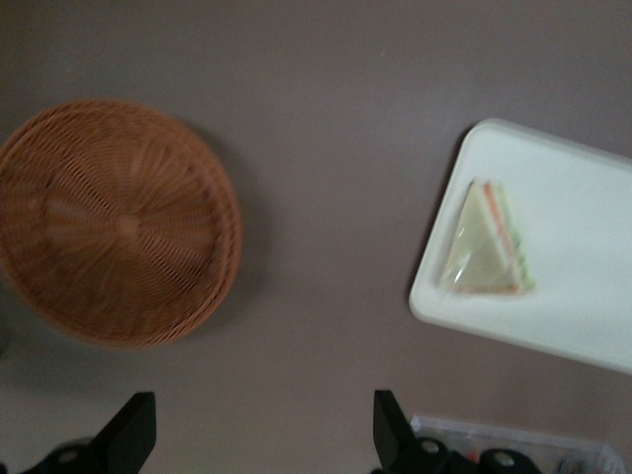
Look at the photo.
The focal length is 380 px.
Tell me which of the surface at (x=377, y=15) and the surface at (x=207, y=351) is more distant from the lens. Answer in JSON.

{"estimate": "surface at (x=207, y=351)"}

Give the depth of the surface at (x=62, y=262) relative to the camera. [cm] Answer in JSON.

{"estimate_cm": 47.3}

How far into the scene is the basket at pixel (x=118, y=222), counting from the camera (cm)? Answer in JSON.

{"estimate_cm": 47.6}

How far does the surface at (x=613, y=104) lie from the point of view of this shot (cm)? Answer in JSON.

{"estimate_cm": 47.1}

